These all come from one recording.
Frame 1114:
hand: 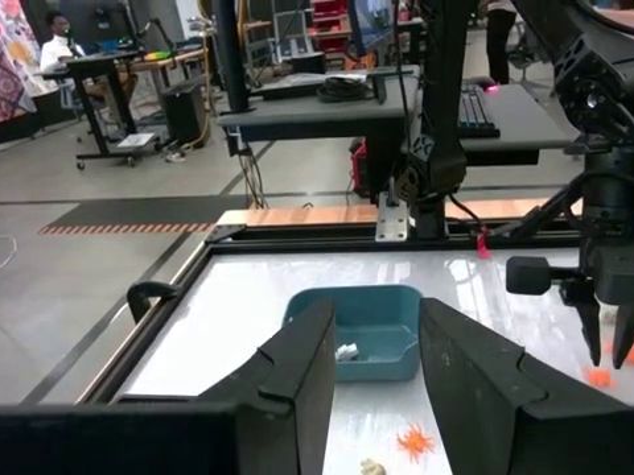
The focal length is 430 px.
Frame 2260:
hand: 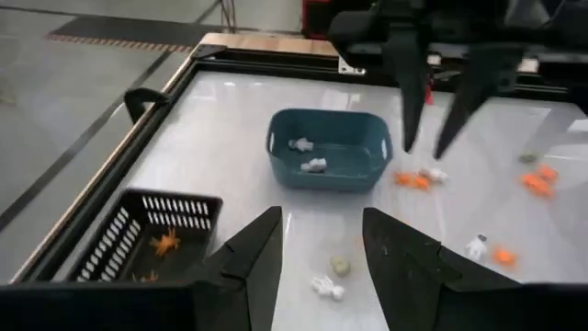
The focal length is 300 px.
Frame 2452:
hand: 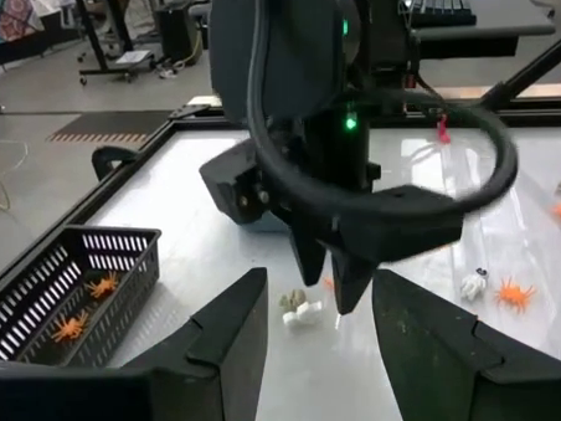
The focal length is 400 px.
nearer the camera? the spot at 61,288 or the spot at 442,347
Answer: spot at 442,347
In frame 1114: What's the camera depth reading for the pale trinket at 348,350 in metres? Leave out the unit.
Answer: 0.5
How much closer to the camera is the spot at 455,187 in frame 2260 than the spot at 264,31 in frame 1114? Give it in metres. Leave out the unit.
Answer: 5.4
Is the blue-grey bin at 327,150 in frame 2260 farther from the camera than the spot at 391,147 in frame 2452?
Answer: no
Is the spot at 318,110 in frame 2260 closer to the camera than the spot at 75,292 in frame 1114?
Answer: yes
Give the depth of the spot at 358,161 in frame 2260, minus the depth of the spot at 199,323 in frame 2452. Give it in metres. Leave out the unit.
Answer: 0.4
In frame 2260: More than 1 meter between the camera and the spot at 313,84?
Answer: no
